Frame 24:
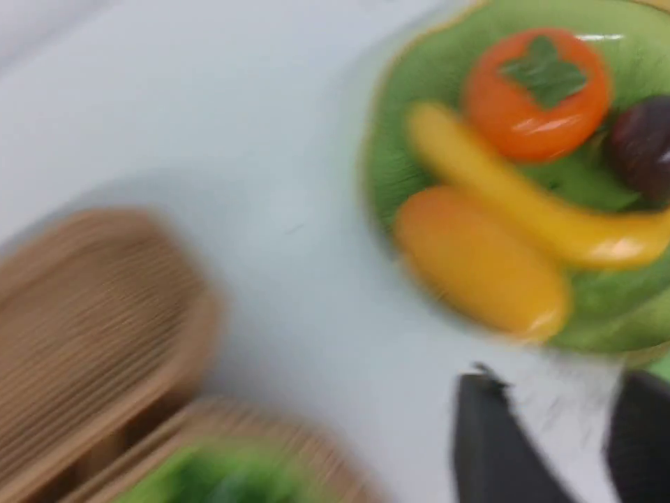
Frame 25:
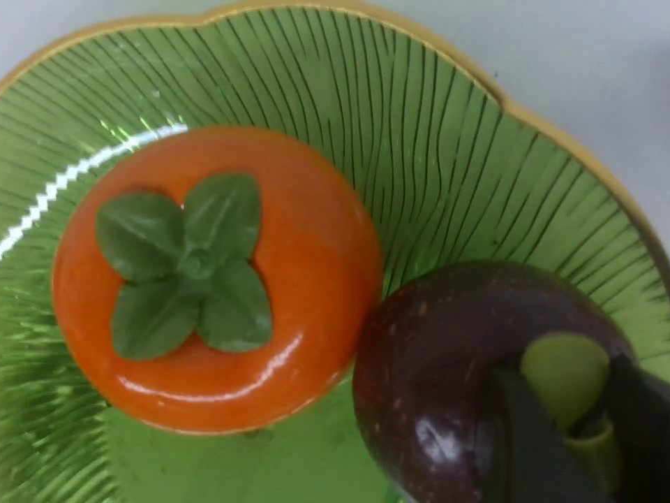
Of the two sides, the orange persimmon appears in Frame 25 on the left.
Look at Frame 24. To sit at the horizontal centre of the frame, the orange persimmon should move left.
